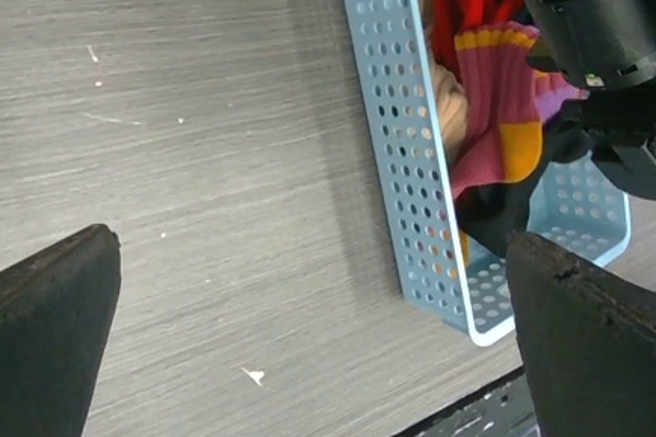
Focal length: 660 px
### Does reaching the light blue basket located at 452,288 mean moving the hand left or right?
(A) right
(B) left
(A) right

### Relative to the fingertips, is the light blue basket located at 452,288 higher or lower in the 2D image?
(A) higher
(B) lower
(B) lower

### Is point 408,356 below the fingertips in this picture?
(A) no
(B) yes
(B) yes

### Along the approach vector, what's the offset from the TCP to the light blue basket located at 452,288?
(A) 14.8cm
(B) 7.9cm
(A) 14.8cm

